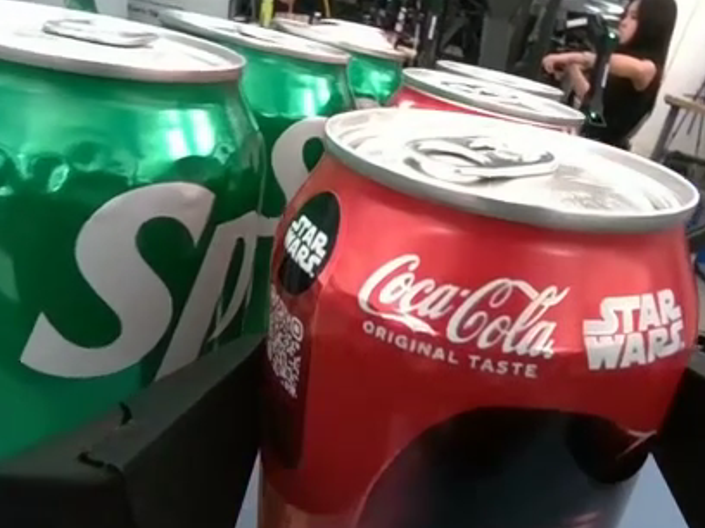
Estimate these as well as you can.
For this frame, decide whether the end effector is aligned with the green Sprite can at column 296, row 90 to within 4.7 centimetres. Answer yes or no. No
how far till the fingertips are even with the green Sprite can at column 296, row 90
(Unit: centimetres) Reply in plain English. The fingertips would come level with the green Sprite can at column 296, row 90 after a forward move of 5.7 centimetres.
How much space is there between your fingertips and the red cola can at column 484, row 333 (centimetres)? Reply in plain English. From the fingertips, the distance to the red cola can at column 484, row 333 comes to 4.5 centimetres.
